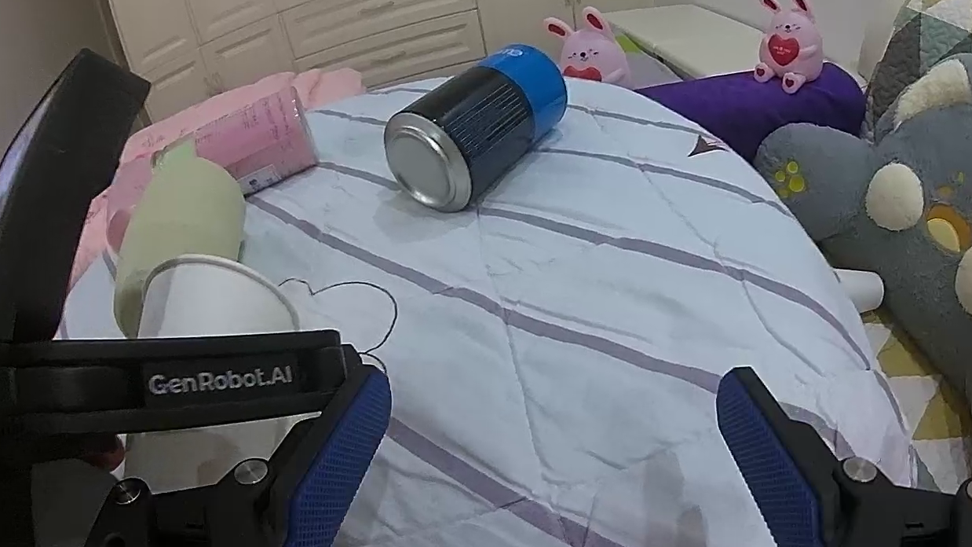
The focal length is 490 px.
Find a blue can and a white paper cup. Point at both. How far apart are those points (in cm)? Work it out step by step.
Blue can: at (462, 137), depth ≈ 24.2 cm
White paper cup: at (195, 297), depth ≈ 13.8 cm
Gap in the image plane ≈ 10.9 cm
Depth gap = 24.2 − 13.8 = 10.4 cm
Straight-line distance = √(gap in the image plane² + depth gap²) = √(10.9² + 10.4²) = 15.1 cm
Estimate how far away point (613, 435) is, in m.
0.150
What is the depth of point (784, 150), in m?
0.638
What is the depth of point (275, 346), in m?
0.098
